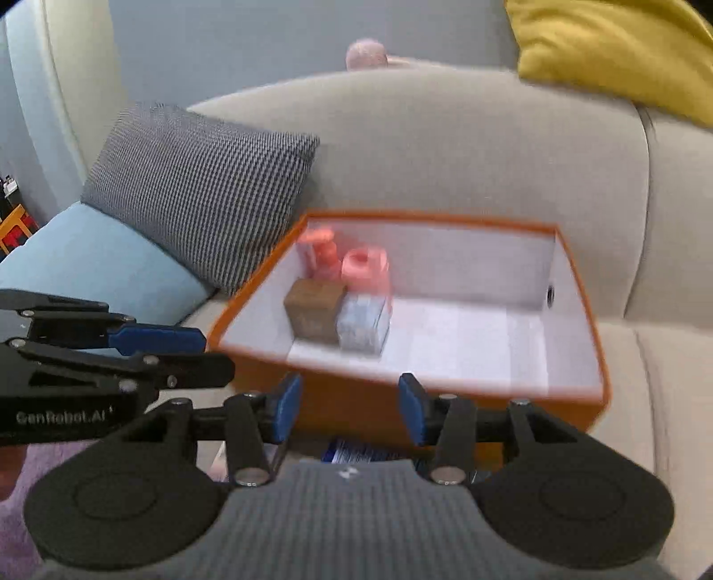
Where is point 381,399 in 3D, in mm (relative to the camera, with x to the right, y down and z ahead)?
(13, 59, 206)

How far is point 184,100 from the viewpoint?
0.62 meters

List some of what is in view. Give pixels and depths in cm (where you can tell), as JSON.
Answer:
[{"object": "pink container", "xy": [366, 270], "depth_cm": 35.2}, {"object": "houndstooth pillow", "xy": [200, 191], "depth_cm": 39.1}, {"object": "brown box", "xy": [314, 307], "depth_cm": 33.1}, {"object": "pink pump bottle", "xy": [319, 251], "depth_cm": 35.5}, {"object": "clear box", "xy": [363, 323]}, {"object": "light blue cushion", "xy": [89, 267], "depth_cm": 34.8}]

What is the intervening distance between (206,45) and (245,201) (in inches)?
19.97

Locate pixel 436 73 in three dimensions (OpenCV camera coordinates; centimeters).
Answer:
(10.0, -30.6, 35.6)

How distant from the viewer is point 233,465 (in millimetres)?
62

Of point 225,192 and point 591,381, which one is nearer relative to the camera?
point 591,381

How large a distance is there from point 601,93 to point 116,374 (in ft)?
1.81

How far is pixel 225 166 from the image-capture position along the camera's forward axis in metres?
0.38

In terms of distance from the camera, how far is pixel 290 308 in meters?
0.34

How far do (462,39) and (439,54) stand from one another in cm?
5.1

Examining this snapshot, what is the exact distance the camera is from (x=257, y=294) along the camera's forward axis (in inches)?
11.52

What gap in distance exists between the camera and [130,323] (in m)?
0.17

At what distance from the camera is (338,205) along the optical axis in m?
0.43

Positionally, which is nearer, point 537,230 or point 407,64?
point 537,230

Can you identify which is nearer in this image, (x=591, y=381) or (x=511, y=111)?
(x=591, y=381)

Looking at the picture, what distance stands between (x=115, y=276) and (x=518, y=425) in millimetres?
476

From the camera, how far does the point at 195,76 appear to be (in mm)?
576
